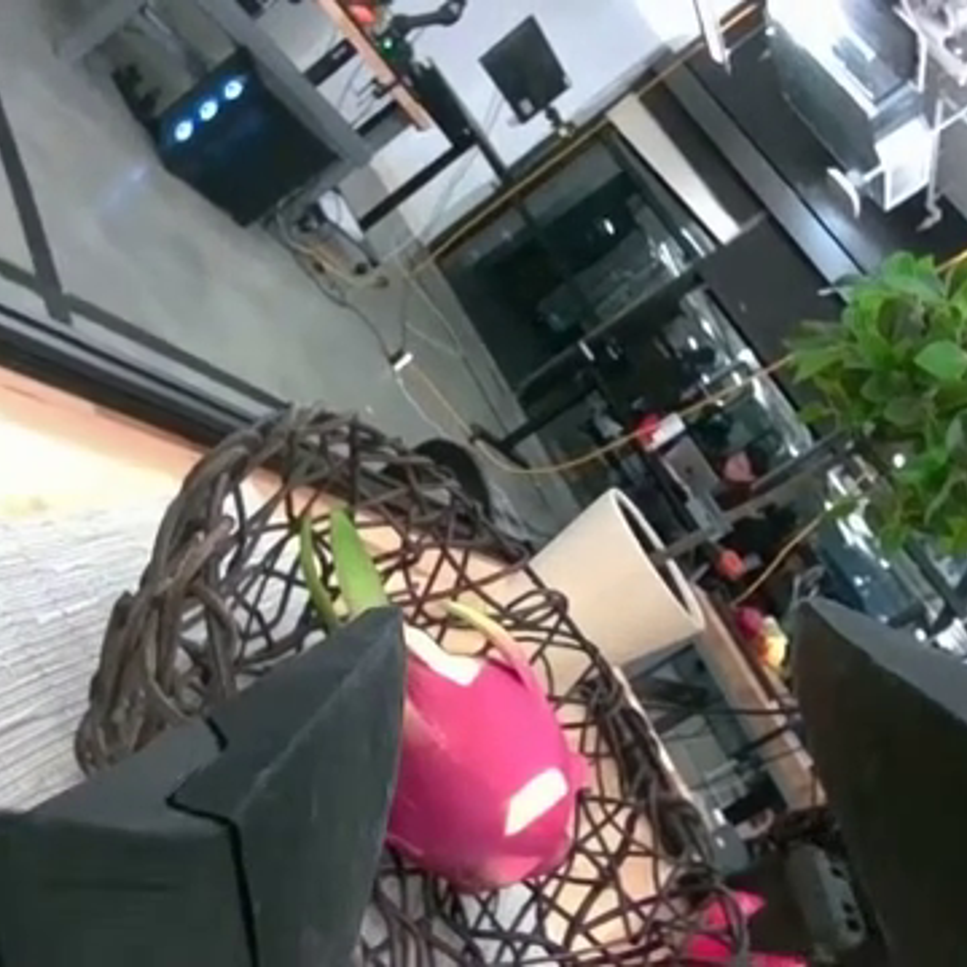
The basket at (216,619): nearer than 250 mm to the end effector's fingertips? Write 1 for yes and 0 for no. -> 1
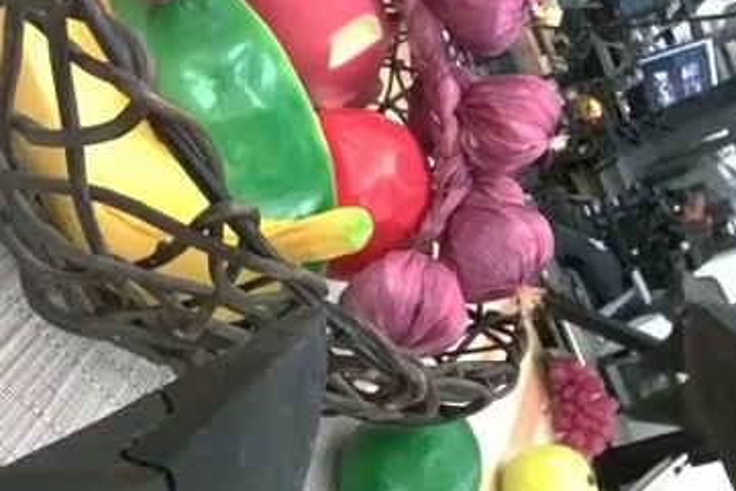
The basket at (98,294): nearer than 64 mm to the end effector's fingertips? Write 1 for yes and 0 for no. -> 0
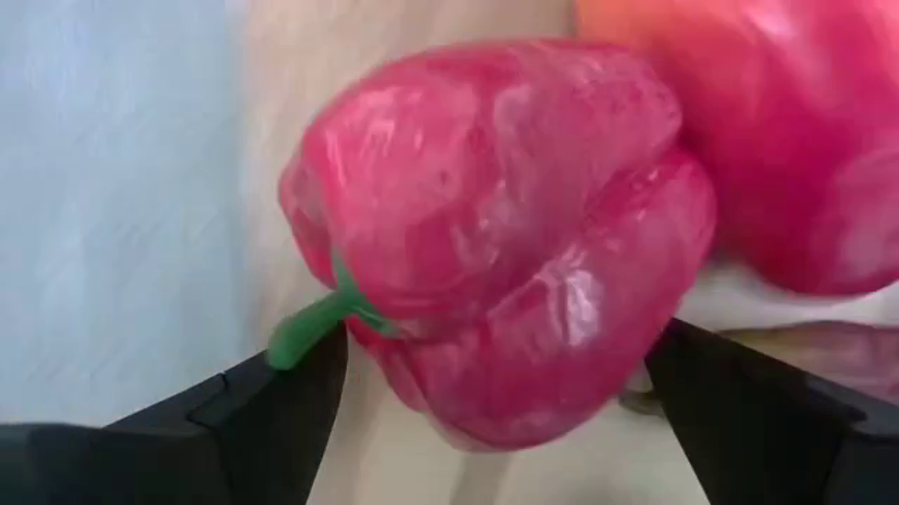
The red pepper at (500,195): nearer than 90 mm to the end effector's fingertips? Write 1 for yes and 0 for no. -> 1
